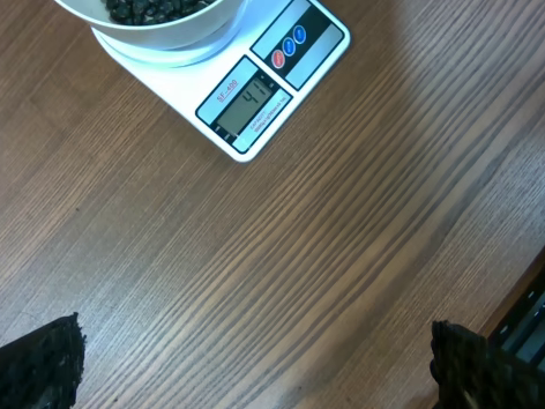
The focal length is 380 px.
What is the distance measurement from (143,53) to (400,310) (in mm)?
307

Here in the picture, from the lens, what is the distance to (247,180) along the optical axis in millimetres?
335

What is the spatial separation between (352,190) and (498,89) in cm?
16.5

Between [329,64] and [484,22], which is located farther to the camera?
[484,22]

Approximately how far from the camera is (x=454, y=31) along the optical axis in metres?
0.349

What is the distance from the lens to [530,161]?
0.343 m

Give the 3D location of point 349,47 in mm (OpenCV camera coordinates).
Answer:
(70, -144, 345)

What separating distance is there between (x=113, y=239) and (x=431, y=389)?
31.0cm

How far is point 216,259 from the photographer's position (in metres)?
0.330

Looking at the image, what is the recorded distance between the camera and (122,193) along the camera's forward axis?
331mm

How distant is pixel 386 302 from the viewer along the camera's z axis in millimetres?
332

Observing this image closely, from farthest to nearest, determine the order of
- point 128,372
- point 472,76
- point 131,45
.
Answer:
point 472,76 > point 128,372 > point 131,45

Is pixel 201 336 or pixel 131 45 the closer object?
pixel 131 45

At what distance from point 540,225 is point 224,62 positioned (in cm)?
31.6

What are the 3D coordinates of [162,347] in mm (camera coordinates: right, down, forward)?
(-96, 125, 324)

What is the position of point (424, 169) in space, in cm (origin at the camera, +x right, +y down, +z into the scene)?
(13.7, -3.2, 34.0)

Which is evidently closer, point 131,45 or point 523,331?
point 131,45

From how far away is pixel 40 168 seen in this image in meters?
0.331

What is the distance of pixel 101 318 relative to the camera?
1.062ft

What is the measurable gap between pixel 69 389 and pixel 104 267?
258mm

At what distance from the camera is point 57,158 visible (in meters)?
0.332

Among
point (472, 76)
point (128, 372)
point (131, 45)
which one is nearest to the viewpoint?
point (131, 45)

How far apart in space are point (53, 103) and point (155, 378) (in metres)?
0.263
